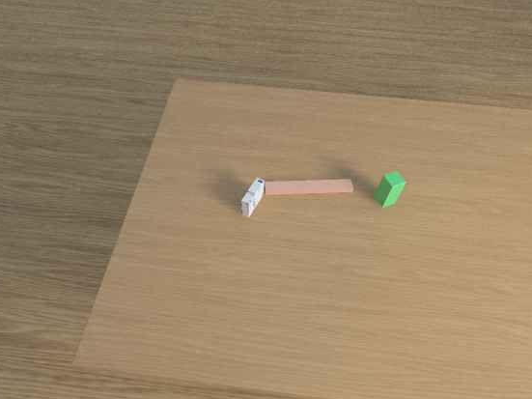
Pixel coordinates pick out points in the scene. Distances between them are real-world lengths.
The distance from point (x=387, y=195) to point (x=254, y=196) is 33 cm.
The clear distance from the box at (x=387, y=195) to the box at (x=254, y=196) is 29 cm.
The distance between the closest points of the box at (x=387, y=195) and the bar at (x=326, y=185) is 6 cm.
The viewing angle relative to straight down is 36°.
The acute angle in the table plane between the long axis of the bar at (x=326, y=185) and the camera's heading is 82°.
